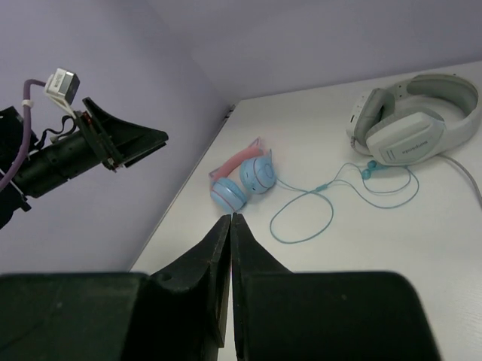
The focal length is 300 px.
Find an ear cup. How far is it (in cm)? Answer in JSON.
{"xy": [227, 193], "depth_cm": 63.9}
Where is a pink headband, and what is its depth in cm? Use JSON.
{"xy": [254, 150], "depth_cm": 74.4}
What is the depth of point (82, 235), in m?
0.76
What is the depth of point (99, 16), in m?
0.76
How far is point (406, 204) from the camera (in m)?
0.47
